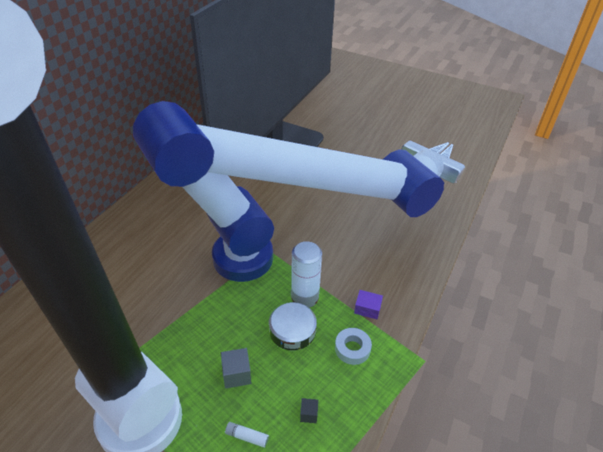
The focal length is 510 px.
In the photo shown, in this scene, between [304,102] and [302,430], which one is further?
[304,102]

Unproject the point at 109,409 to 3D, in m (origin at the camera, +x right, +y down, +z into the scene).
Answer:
(-0.256, 0.244, 0.679)

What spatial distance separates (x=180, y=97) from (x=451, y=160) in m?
0.666

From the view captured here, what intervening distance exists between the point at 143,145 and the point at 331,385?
49.3 centimetres

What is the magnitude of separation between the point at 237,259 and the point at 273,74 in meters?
0.445

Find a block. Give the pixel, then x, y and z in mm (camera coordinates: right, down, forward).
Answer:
(309, 411), at (12, 288, 796)

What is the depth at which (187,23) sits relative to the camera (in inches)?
46.61

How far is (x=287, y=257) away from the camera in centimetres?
106.4

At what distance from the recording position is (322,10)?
1282 millimetres

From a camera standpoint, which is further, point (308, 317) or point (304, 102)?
point (304, 102)

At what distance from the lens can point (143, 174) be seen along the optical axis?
1230 mm

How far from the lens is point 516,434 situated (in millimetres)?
1761

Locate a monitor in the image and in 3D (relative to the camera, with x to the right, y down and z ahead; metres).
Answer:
[265,52], at (-0.077, -0.373, 1.090)

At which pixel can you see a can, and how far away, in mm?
(306, 273), 896 mm

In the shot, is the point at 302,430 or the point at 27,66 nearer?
the point at 27,66

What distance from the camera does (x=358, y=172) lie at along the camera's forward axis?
0.908 metres

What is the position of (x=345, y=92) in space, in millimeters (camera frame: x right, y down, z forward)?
(136, -412, 1564)

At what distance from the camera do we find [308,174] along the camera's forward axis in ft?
2.846

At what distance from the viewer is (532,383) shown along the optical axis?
6.239ft

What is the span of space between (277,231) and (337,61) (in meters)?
0.838
